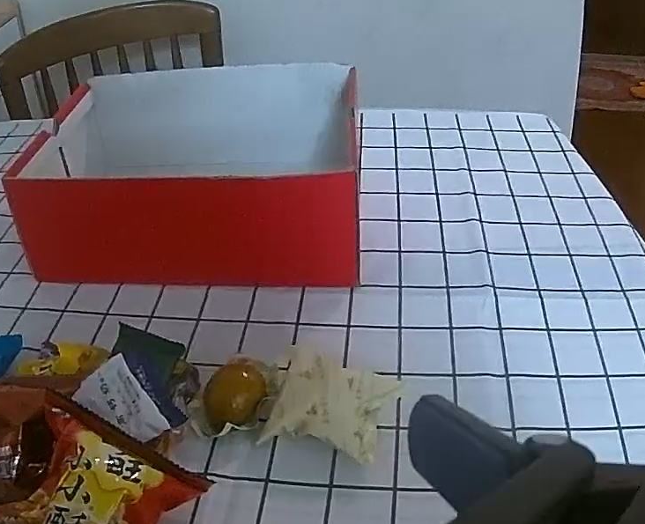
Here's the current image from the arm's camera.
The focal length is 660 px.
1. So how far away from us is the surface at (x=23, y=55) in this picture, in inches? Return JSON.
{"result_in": 42.6}
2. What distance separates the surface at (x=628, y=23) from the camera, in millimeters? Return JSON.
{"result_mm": 2842}
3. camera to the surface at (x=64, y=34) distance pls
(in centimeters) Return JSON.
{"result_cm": 112.3}
